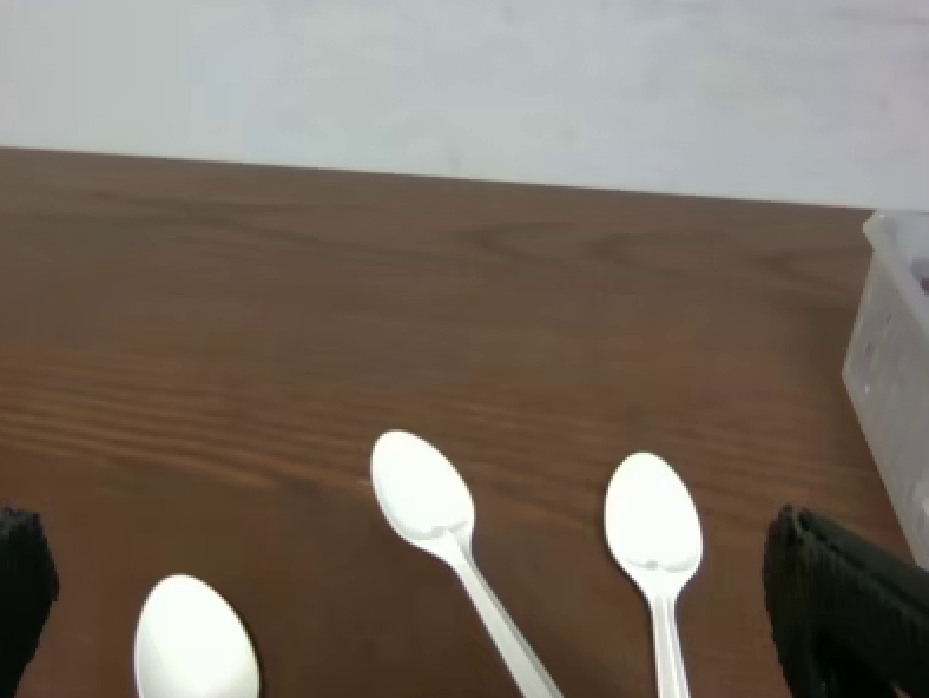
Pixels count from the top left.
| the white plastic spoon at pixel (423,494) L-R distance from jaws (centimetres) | 1.0 right |
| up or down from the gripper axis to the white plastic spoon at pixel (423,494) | down |
